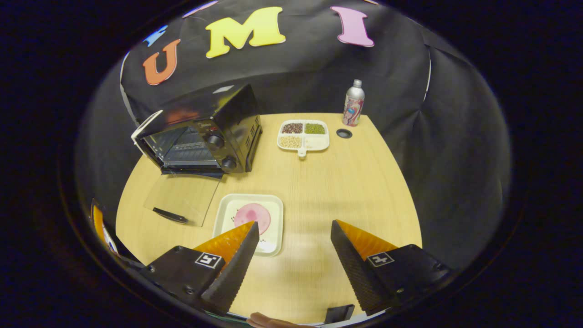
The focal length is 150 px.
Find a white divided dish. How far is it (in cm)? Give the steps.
Position in the image: (314, 141)
Opposite edges: (277, 138), (329, 138)
Size in pixels = 329 - 277 = 52 px
Actual size: about 16.6 cm
Depth = focal length * actual size / size in pixels = 150 * 16.6 / 52 = 47.9 cm
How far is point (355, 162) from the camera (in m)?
0.40
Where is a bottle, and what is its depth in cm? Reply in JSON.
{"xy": [355, 94], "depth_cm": 42.4}
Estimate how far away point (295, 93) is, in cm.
60.2
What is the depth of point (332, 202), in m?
0.32
